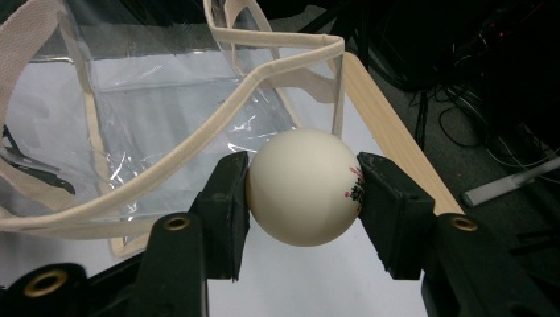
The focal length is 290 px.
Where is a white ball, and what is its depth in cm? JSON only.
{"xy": [304, 189], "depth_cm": 8.3}
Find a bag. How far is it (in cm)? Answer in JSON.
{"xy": [123, 120], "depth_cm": 33.8}
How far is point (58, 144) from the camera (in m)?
0.302
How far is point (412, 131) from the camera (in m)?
1.387
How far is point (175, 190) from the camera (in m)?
0.313
